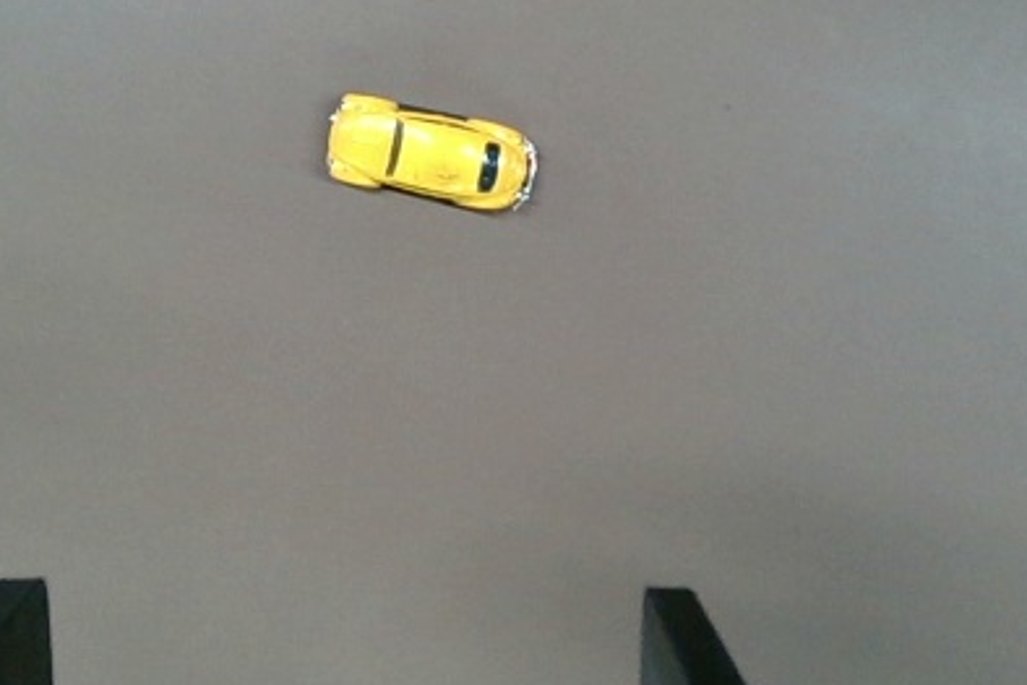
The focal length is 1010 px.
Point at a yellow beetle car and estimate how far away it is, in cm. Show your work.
Position in the image: (462, 160)
Opposite edges: (328, 134), (533, 175)
Size in pixels = sqrt((533 - 328)^2 + (175 - 134)^2) = 209 px
Real size ≈ 10.9 cm
Depth = focal length * real size / size in pixels = 1010 * 10.9 / 209 = 52.7 cm
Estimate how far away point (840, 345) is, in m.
0.546
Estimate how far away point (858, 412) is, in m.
0.548
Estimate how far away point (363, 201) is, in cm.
55.7
